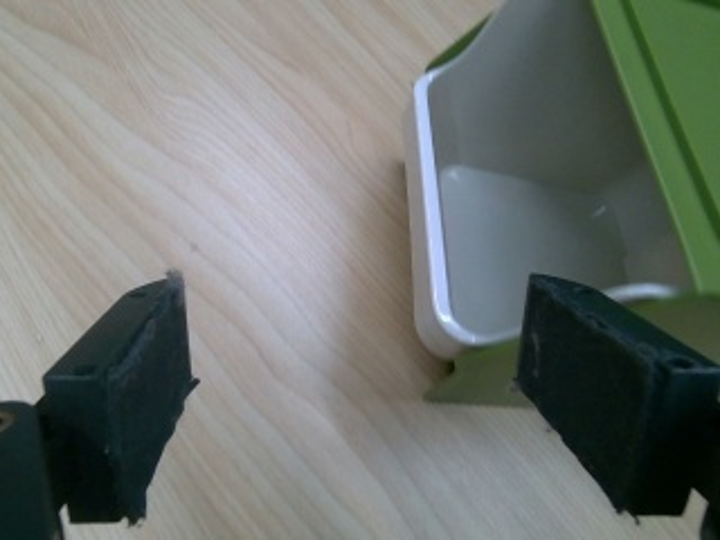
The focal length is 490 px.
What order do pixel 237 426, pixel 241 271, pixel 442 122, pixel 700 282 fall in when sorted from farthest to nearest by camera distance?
pixel 442 122
pixel 241 271
pixel 237 426
pixel 700 282

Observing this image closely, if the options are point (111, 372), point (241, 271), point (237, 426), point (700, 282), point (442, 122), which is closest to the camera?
point (111, 372)

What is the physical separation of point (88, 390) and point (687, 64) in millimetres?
199

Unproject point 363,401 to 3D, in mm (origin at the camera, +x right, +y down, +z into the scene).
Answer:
(1, 58, 218)

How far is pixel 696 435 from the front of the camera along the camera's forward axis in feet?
0.233

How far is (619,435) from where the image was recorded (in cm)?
7.5

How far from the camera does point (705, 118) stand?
0.160 meters

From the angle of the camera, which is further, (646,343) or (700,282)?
(700,282)

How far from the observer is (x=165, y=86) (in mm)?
260

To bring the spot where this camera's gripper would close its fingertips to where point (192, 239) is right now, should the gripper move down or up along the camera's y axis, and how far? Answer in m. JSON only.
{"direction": "up", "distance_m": 0.021}

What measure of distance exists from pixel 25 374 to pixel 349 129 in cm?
20.5

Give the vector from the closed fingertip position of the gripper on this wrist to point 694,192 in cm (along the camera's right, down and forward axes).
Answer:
(9.4, -2.8, 3.1)

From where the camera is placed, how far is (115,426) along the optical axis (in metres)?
0.064

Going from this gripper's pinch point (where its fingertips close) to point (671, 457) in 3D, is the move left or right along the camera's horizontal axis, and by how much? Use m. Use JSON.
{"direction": "right", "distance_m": 0.045}

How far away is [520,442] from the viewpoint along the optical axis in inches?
9.19

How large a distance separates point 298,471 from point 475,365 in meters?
0.083

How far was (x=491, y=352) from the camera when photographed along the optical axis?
168 mm

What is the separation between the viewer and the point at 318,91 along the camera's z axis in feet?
0.960

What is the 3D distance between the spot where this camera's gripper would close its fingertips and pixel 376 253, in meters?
0.143

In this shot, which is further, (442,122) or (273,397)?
(442,122)

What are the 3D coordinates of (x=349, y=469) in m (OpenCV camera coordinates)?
(-0.005, 0.083, 0.204)

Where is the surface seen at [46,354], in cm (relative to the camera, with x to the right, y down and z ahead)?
(-12.6, 3.4, 18.5)

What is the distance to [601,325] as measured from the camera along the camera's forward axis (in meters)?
0.081

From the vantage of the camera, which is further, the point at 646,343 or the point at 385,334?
the point at 385,334

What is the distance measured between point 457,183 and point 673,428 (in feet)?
0.732

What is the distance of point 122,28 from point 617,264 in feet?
1.030

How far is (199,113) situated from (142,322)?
212mm
